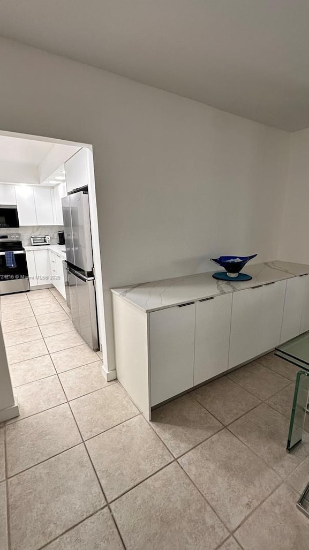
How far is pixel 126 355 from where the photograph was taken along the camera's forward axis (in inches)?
80.9

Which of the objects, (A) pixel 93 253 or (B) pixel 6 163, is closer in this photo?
(A) pixel 93 253

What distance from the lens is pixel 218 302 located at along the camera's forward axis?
201 cm

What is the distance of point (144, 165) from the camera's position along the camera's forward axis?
2.11 m

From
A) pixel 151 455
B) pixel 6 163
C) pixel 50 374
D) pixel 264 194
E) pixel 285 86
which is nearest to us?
pixel 151 455

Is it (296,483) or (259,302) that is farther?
(259,302)

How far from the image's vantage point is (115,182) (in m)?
2.00

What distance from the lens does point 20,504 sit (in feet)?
4.37

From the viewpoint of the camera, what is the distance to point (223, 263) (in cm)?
240

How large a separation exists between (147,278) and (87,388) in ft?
3.72

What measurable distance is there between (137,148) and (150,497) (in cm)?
238

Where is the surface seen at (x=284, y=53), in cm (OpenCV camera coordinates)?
(85, -144, 160)

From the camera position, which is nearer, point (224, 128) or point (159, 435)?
point (159, 435)

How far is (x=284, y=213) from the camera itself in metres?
3.32

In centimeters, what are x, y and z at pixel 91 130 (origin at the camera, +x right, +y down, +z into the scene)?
(-46, -106, 184)

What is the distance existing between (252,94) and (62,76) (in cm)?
156

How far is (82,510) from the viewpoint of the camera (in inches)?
51.0

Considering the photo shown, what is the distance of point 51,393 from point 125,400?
2.19 feet

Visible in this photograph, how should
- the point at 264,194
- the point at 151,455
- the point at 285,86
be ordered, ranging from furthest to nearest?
1. the point at 264,194
2. the point at 285,86
3. the point at 151,455

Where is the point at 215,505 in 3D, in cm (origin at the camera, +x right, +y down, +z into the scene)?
(32, 123, 130)

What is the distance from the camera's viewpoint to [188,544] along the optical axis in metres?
1.14

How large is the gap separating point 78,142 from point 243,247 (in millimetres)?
2142

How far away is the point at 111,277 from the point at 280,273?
6.12ft
